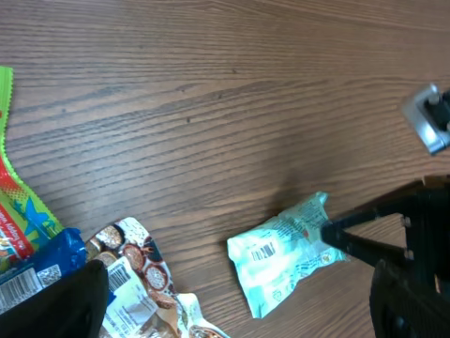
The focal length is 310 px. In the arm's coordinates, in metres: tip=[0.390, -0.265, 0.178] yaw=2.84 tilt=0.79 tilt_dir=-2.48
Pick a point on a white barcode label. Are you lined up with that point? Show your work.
White barcode label: at (21, 287)
Where the gripper would land if lowered straight down: (128, 242)
Gap right in the image ≈ -0.065 m
Gap up in the image ≈ -0.022 m
Image right, in the arm's axes = (cos(yaw), sin(yaw)) = (cos(2.84), sin(2.84)) = (-0.955, 0.297)
Image up, in the arm's axes = (-sin(yaw), cos(yaw)) = (-0.297, -0.955)
Move = gap right * image right + gap up * image up = -0.065 * (-0.955, 0.297) + (-0.022) * (-0.297, -0.955) = (0.069, 0.002) m
Target = tip + move = (0.390, -0.265) + (0.069, 0.002) = (0.459, -0.263) m
Length of the move = sqrt(0.069^2 + 0.002^2) = 0.069 m
Lined up (within 0.02 m)? 0.069 >= 0.02, so no
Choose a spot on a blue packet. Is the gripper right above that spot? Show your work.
Blue packet: at (60, 258)
Where the gripper would land if lowered straight down: (128, 242)
Gap right in the image ≈ -0.046 m
Gap up in the image ≈ -0.008 m
Image right, in the arm's axes = (cos(yaw), sin(yaw)) = (cos(2.84), sin(2.84)) = (-0.955, 0.297)
Image up, in the arm's axes = (-sin(yaw), cos(yaw)) = (-0.297, -0.955)
Move = gap right * image right + gap up * image up = -0.046 * (-0.955, 0.297) + (-0.008) * (-0.297, -0.955) = (0.046, -0.006) m
Target = tip + move = (0.390, -0.265) + (0.046, -0.006) = (0.436, -0.271) m
Length of the move = sqrt(0.046^2 + (-0.006)^2) = 0.046 m
Lined up (within 0.02 m)? 0.046 >= 0.02, so no
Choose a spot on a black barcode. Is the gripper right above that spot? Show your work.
Black barcode: at (264, 253)
Where the gripper would land if lowered straight down: (128, 242)
Gap right in the image ≈ 0.121 m
Gap up in the image ≈ -0.012 m
Image right, in the arm's axes = (cos(yaw), sin(yaw)) = (cos(2.84), sin(2.84)) = (-0.955, 0.297)
Image up, in the arm's axes = (-sin(yaw), cos(yaw)) = (-0.297, -0.955)
Move = gap right * image right + gap up * image up = 0.121 * (-0.955, 0.297) + (-0.012) * (-0.297, -0.955) = (-0.112, 0.047) m
Target = tip + move = (0.390, -0.265) + (-0.112, 0.047) = (0.278, -0.218) m
Length of the move = sqrt((-0.112)^2 + 0.047^2) = 0.121 m
Lined up (within 0.02 m)? 0.121 >= 0.02, so no
